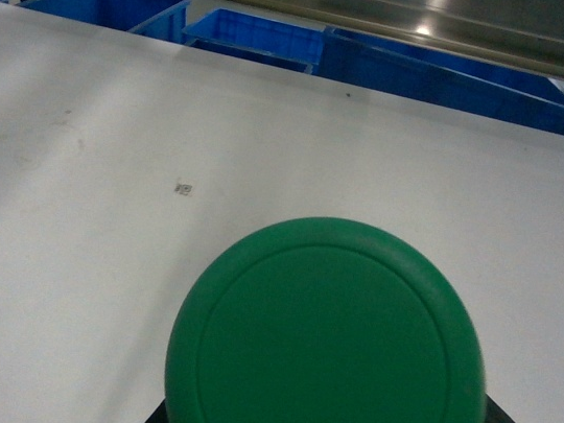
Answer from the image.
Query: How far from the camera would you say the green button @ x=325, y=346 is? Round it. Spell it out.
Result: Six centimetres
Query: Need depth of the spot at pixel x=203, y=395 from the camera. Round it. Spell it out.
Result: Six centimetres
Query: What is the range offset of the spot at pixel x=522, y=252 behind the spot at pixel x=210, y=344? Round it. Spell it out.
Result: Thirty-one centimetres
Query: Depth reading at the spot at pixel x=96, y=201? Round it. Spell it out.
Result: Thirty-five centimetres
